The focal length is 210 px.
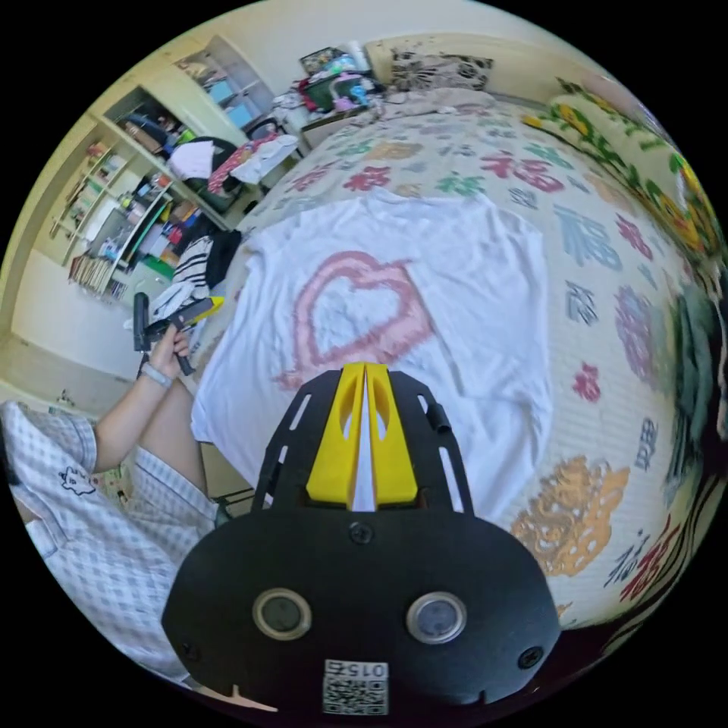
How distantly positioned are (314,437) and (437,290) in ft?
0.845

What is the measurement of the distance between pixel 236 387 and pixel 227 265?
0.405 metres

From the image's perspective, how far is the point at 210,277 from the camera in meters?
0.468

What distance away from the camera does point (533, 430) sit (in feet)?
0.612

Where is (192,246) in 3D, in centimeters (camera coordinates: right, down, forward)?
(-51.4, -36.8, 44.4)

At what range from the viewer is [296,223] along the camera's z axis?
436 mm

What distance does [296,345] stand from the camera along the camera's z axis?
1.062ft

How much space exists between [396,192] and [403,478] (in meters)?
0.499

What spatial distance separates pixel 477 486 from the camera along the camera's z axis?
194 millimetres

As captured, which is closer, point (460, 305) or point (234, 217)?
point (460, 305)

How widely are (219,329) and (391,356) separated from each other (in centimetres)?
42.1

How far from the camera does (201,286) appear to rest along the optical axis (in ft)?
1.483

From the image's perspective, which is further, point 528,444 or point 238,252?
point 238,252

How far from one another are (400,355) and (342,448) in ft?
0.658

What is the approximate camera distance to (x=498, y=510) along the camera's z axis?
177 millimetres

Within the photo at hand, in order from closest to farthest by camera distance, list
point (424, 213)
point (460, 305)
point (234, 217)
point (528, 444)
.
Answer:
point (528, 444), point (460, 305), point (424, 213), point (234, 217)

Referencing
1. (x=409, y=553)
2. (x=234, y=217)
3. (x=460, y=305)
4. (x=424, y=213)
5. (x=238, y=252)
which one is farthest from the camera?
(x=234, y=217)

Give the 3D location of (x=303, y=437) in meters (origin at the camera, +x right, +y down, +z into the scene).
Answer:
(-0.023, 0.025, 0.076)

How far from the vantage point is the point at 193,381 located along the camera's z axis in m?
0.405

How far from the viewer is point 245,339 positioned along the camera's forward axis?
0.380 metres

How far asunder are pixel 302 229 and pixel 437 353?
42.1cm

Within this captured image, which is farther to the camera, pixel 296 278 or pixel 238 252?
pixel 238 252

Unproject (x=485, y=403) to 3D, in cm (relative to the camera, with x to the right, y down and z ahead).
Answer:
(13.2, 3.7, 21.2)
